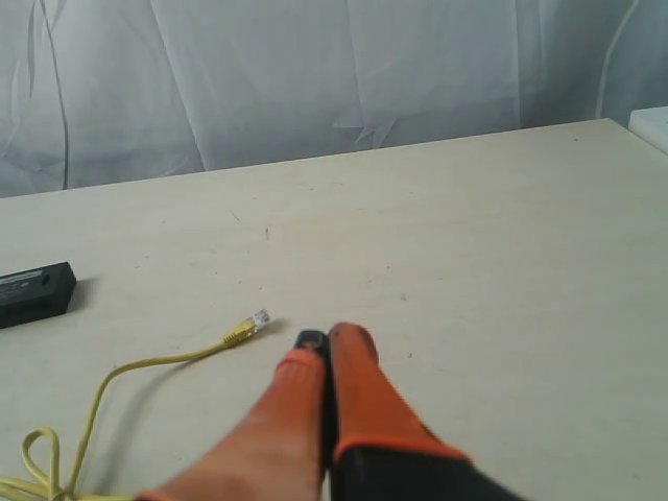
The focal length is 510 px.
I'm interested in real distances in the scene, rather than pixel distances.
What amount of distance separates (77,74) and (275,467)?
0.758 m

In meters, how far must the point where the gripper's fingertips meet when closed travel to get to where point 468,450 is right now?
0.219

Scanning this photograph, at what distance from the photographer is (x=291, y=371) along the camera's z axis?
0.313 feet

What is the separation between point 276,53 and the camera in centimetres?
68.8

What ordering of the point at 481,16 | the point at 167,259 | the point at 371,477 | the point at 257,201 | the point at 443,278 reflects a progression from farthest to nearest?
the point at 481,16 → the point at 257,201 → the point at 167,259 → the point at 443,278 → the point at 371,477

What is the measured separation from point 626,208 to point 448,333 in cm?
24.5

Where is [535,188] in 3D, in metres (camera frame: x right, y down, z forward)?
(0.216, -0.043, 0.548)

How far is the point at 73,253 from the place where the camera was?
55.0 cm

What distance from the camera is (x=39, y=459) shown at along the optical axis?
0.330 metres

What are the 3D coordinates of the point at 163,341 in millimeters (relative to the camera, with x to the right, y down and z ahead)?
(-135, 90, 413)

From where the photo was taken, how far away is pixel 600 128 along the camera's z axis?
0.653 metres

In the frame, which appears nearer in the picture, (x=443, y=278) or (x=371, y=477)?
(x=371, y=477)

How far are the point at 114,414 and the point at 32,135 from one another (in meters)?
0.549

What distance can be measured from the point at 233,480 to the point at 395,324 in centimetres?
34.2

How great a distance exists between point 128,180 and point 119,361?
1.466 feet

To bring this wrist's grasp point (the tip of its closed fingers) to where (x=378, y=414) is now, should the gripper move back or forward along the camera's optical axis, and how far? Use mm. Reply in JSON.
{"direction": "back", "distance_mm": 39}

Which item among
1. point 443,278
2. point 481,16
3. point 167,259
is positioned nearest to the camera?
point 443,278

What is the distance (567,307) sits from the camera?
0.390 metres

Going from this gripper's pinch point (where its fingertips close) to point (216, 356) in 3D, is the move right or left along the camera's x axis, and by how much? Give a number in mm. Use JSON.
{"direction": "left", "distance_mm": 87}

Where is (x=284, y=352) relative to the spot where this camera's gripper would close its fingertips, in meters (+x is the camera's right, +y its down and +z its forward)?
(-0.036, 0.060, 0.265)

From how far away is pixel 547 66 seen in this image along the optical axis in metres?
0.705

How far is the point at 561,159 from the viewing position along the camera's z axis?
597mm

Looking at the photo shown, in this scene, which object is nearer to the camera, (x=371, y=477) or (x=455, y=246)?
(x=371, y=477)

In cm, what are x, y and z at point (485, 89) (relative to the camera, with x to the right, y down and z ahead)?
(21.3, -19.4, 71.9)

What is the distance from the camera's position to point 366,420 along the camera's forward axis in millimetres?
79

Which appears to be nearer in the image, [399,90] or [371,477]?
[371,477]

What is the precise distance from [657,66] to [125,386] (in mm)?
762
